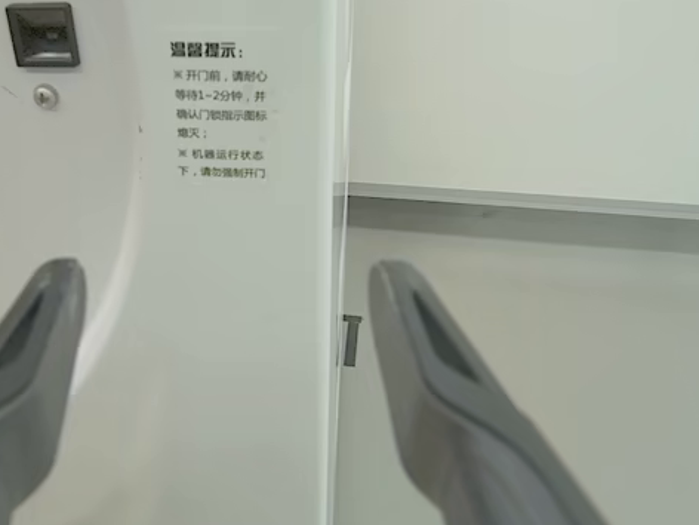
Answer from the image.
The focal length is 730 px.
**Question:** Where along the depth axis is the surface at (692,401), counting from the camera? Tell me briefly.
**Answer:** It's 76.3 cm away.

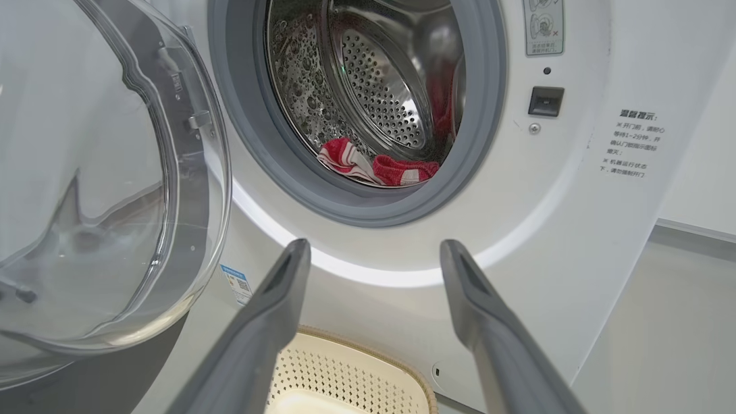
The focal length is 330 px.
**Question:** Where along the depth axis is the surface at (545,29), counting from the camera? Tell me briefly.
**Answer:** It's 22.3 cm away.

